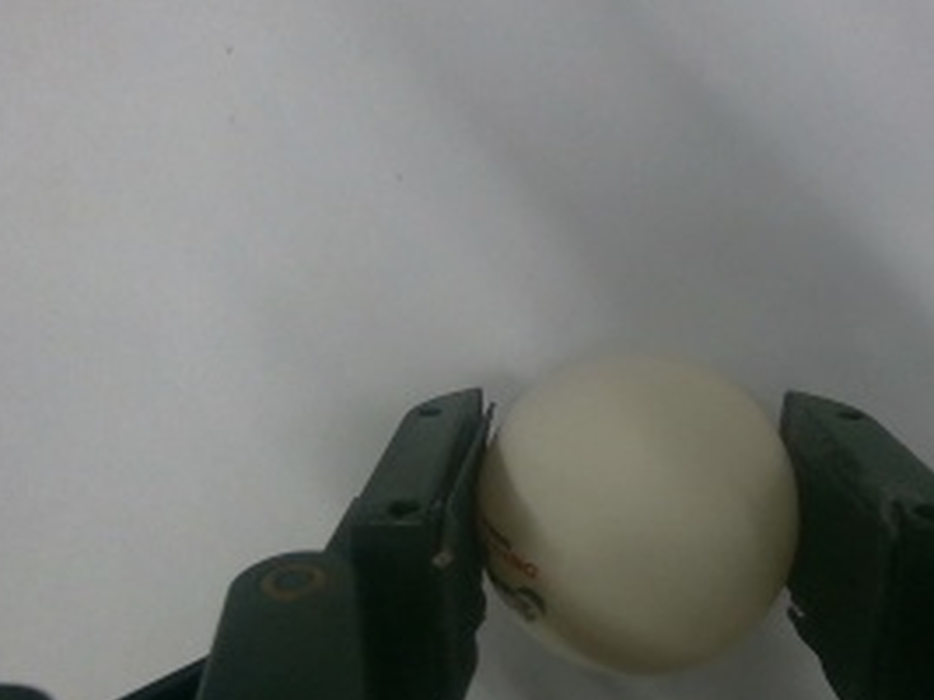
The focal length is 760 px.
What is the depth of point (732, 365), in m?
0.120
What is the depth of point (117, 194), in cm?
11.4
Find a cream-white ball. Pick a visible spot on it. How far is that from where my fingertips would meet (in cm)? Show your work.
Where the fingertips would meet: at (615, 456), depth ≈ 11.2 cm
Cream-white ball: at (638, 509), depth ≈ 7.2 cm
Ahead = object depth − fingertip depth = 7.2 − 11.2 = -4.0 cm
Right of the fingertips ≈ -0.1 cm
Down from the fingertips ≈ 0.3 cm
Total distance = √(ahead² + right² + down²) = √((-4.0)² + (-0.1)² + 0.3²) = 4.0 cm
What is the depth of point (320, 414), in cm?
11.6
